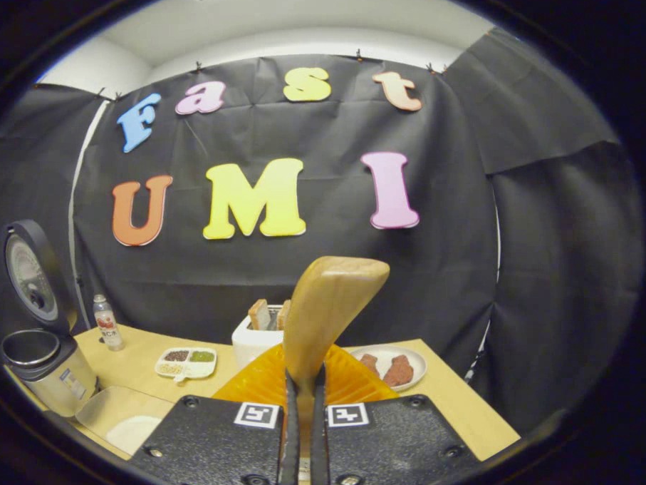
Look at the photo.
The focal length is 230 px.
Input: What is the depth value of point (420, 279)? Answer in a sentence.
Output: Point (420, 279) sits about 72.6 cm away.
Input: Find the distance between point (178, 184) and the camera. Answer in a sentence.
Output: Its depth is about 70.5 cm.
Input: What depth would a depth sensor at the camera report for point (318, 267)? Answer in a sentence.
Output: The camera is 9.0 cm from point (318, 267).
